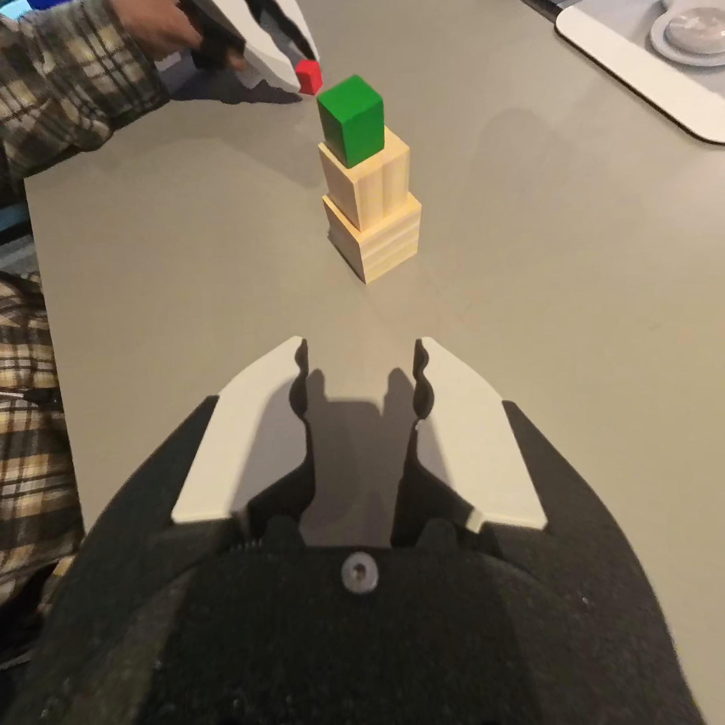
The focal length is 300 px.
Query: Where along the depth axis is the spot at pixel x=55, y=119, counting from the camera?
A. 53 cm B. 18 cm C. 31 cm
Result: C
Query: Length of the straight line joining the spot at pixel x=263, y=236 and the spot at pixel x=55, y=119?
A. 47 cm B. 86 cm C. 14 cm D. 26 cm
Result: D
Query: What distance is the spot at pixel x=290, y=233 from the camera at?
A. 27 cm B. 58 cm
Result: A
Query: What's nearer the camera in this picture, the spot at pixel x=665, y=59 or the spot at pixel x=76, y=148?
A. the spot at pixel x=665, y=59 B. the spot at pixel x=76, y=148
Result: A
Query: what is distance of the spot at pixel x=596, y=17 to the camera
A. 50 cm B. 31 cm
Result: B
